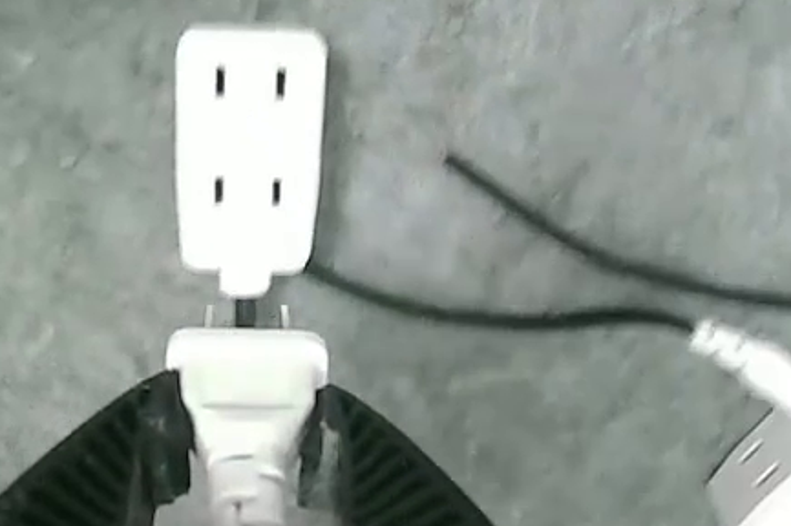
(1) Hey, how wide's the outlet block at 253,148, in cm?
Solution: 2.9 cm
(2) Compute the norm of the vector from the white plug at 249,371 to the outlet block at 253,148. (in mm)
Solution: 55 mm
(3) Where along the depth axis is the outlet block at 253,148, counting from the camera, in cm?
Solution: 16.3 cm
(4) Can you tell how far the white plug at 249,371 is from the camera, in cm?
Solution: 12.5 cm
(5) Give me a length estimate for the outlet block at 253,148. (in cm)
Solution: 5.6 cm
